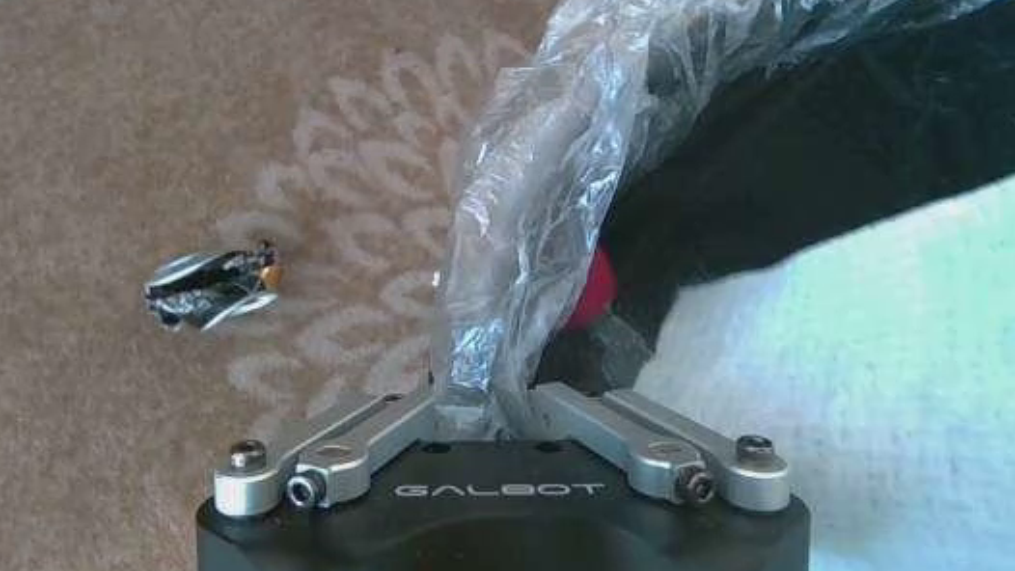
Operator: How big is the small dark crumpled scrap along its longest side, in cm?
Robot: 7.8
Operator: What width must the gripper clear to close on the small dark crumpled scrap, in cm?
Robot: 4.2
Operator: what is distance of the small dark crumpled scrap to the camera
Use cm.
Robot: 44.0
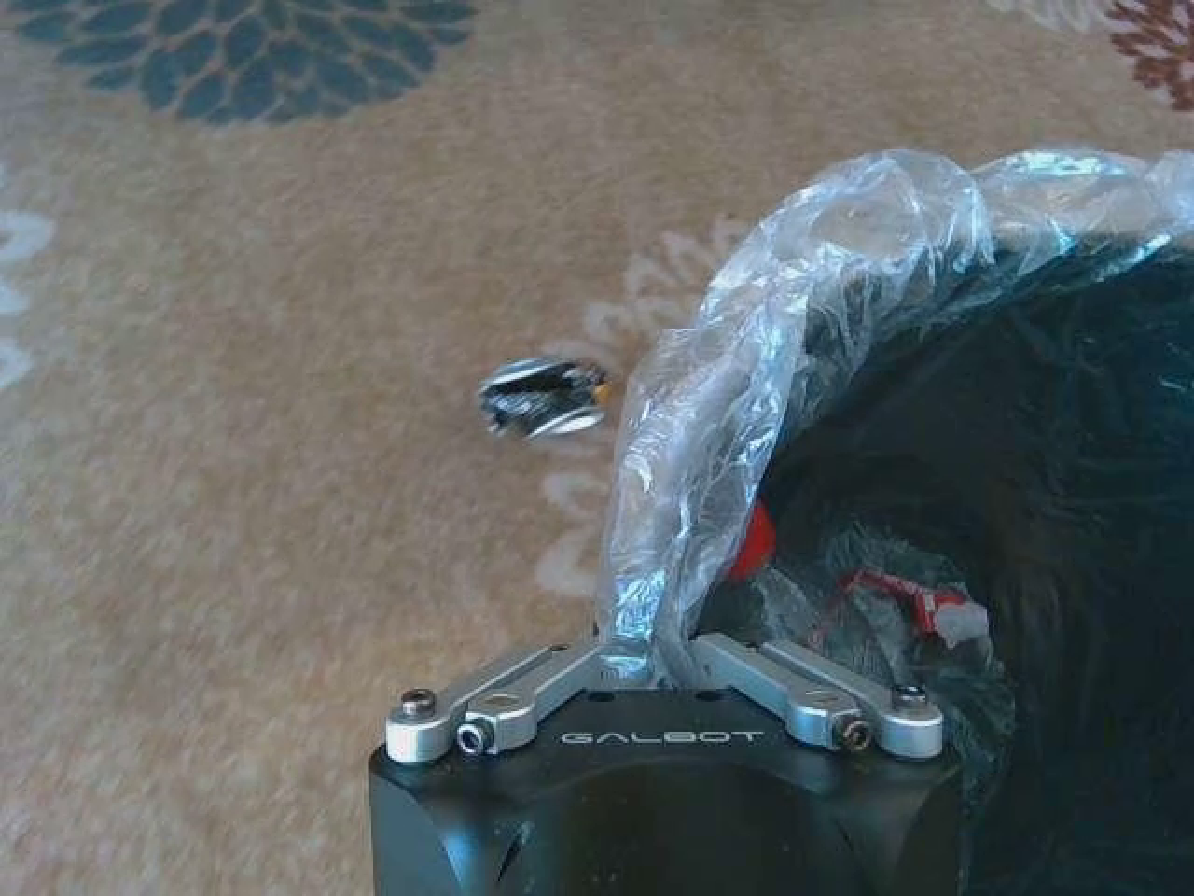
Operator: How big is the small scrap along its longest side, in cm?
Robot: 7.9
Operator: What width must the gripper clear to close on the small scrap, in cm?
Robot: 4.7
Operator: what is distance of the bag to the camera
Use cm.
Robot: 16.7
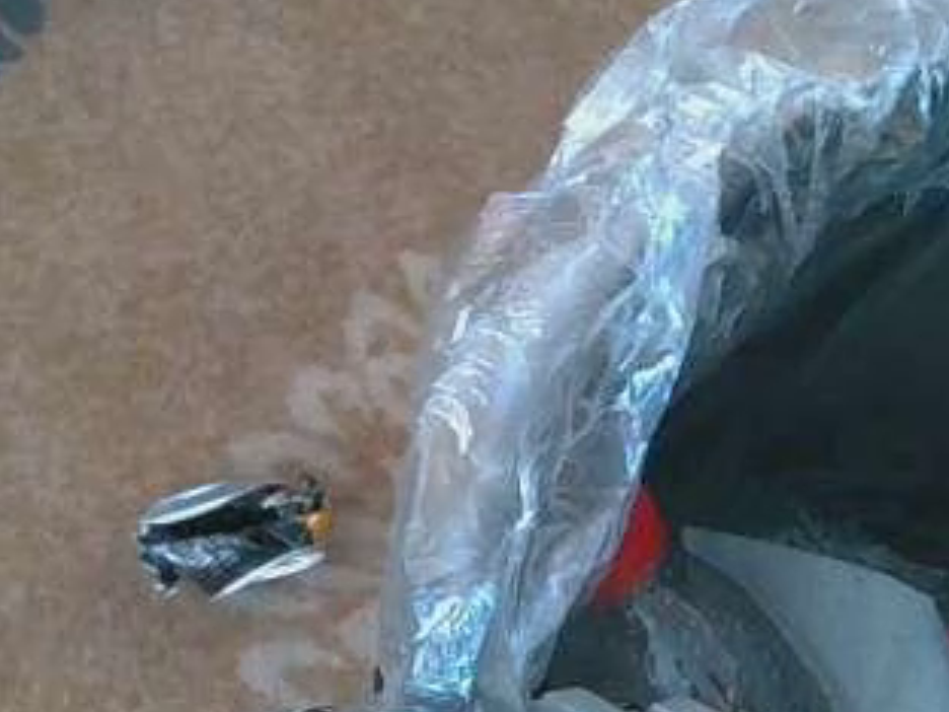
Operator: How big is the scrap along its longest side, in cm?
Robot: 7.6
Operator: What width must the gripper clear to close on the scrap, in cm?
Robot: 4.3
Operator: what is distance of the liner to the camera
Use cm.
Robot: 16.6
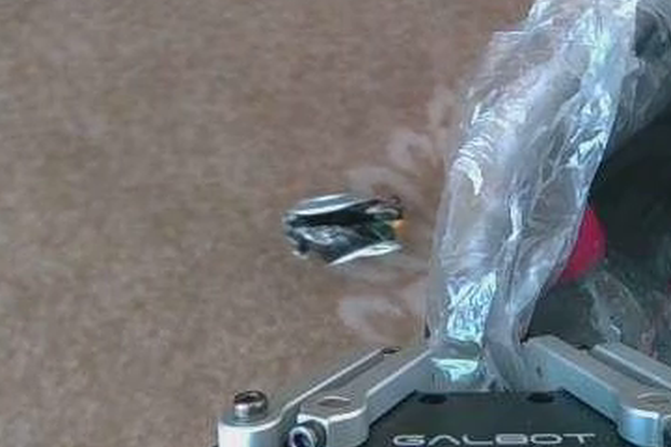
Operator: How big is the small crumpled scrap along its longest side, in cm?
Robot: 7.2
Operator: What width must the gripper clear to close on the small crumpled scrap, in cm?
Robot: 4.5
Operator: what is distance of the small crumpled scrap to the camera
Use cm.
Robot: 46.6
